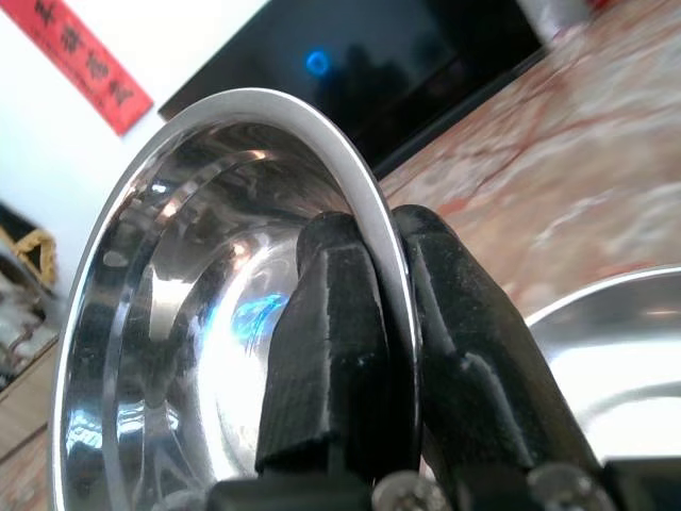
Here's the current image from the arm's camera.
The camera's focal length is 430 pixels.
<question>Does the point at <94, 244> sit beyond the 9 centimeters mark from the camera?</question>
<answer>yes</answer>
<question>Does the point at <472, 177> sit beyond the 85 centimeters mark from the camera?</question>
<answer>no</answer>
<question>Does the point at <67, 342> sit beyond the 22 centimeters mark from the camera?</question>
<answer>no</answer>
<question>Does the point at <624, 432> sit beyond the 40 centimeters mark from the camera?</question>
<answer>no</answer>
<question>Does the point at <345, 229> sit beyond the 4 centimeters mark from the camera?</question>
<answer>yes</answer>
